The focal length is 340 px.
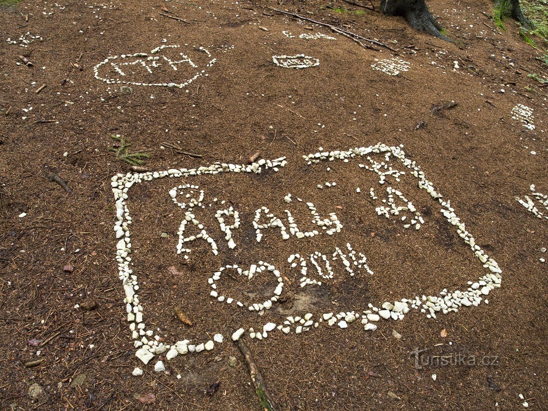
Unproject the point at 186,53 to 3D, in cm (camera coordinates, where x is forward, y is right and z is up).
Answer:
(599, -154, 267)

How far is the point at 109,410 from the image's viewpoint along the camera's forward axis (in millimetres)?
2490

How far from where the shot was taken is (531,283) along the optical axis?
12.4 feet

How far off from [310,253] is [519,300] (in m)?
2.26

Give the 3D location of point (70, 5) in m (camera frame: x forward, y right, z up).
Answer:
(6.72, -4.01, 3.94)

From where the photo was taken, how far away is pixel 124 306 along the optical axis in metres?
3.06

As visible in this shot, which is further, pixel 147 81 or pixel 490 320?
pixel 147 81

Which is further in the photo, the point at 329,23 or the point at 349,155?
the point at 329,23

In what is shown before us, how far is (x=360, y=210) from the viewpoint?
14.0 ft

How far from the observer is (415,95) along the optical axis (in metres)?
5.98

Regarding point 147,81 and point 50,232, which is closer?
point 50,232

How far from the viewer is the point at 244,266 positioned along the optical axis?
3525 mm

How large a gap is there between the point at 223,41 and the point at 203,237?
4376 millimetres

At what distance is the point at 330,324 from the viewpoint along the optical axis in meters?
3.18

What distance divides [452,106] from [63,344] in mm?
6400

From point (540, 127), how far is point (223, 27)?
20.4 feet

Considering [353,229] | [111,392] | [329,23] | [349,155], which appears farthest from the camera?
[329,23]

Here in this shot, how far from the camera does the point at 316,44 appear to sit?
6922 millimetres

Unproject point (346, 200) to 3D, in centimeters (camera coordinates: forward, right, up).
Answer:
(434, 93, 6)

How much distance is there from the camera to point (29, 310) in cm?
288

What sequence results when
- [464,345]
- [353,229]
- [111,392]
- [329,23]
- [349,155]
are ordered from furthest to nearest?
[329,23] → [349,155] → [353,229] → [464,345] → [111,392]

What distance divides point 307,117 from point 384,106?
141cm

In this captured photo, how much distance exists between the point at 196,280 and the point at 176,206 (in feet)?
3.22
